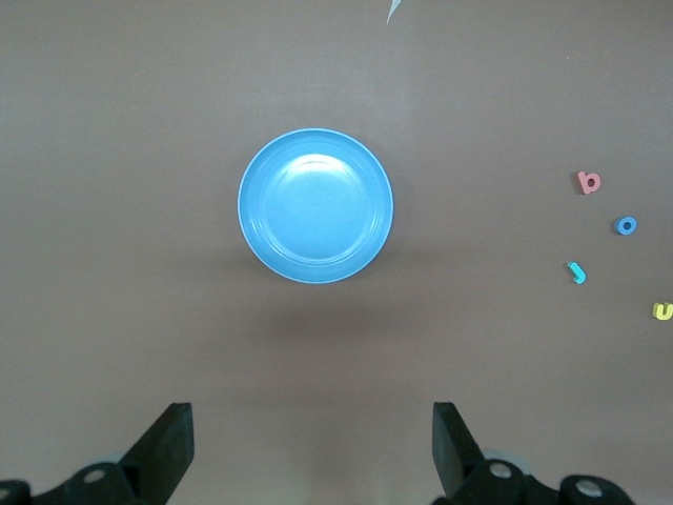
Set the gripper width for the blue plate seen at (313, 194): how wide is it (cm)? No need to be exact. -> Width-wise, the blue plate seen at (313, 194) comes in at 20 centimeters.
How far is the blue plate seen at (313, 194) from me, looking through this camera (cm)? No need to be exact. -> The distance from the camera to the blue plate seen at (313, 194) comes out to 53 centimeters.
